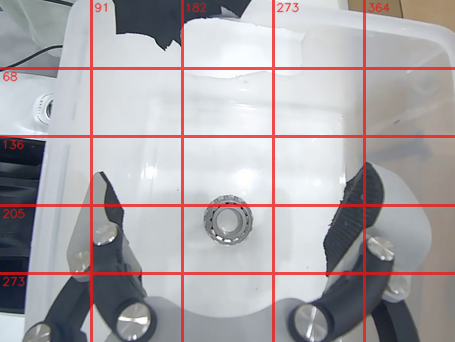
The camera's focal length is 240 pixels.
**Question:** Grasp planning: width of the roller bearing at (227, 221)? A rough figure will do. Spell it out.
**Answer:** four centimetres

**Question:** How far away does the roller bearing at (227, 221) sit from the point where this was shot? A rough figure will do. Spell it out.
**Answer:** eighteen centimetres

